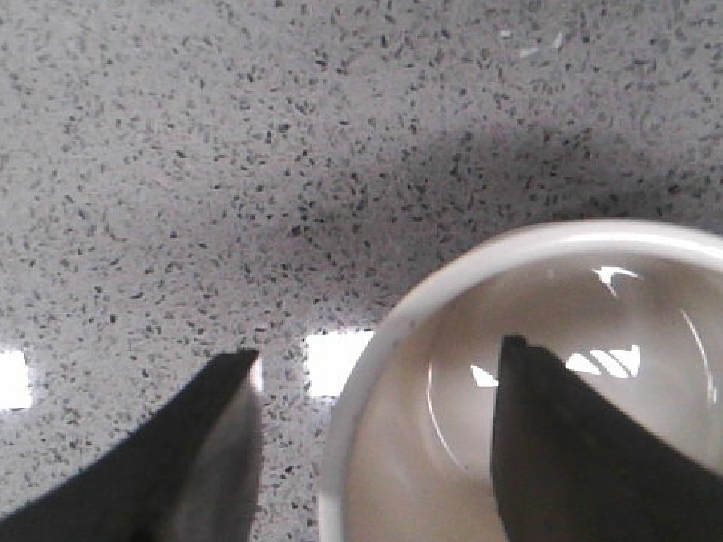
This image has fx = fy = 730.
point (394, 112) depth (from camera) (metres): 0.204
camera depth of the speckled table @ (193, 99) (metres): 0.214
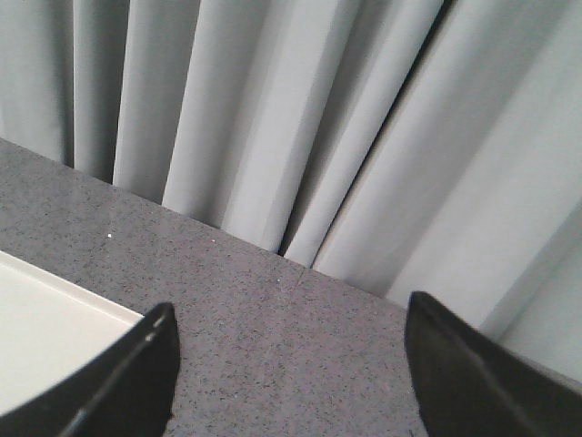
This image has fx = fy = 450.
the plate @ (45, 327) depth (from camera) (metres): 0.433
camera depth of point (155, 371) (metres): 0.096
